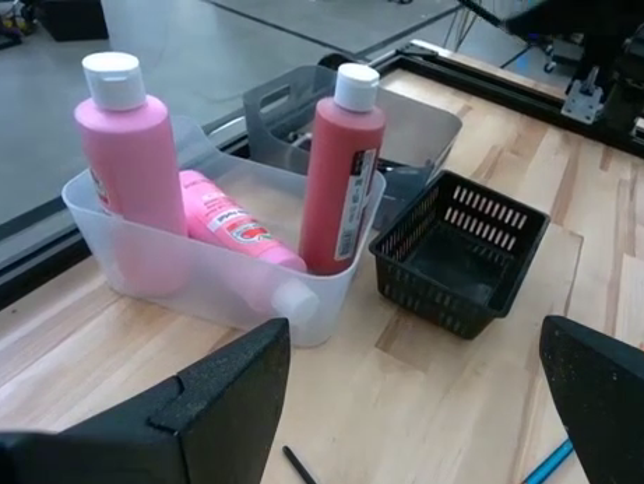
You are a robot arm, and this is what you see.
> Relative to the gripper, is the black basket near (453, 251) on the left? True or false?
False.
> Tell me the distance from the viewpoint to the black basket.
Around 0.432 m.
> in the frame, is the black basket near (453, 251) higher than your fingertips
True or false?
True.
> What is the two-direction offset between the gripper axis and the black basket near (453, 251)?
0.063 m right, 0.087 m down.
